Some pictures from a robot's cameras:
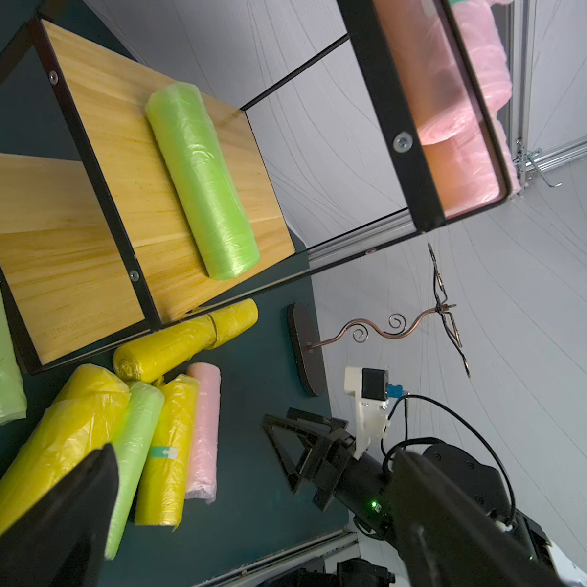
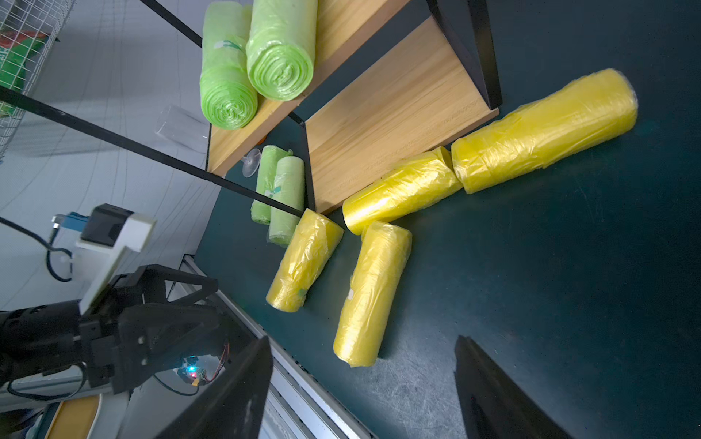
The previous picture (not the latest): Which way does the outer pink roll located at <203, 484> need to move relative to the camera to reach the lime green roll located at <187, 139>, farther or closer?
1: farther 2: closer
2
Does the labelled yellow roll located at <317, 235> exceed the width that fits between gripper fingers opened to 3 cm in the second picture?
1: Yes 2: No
1
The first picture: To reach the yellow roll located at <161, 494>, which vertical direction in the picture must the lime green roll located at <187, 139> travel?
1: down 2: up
1
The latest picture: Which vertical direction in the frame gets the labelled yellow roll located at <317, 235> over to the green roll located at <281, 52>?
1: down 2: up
2
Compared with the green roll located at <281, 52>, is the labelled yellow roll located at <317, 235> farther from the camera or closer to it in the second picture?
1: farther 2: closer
1
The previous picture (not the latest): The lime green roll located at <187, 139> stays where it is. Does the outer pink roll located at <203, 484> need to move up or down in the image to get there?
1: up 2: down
1
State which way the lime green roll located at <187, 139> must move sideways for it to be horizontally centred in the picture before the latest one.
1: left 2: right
2
